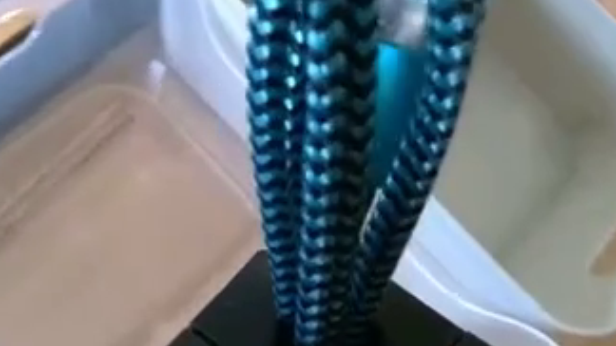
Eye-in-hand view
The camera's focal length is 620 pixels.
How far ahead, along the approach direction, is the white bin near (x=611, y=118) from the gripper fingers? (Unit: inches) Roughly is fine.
7 inches
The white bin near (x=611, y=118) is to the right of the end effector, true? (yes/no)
yes
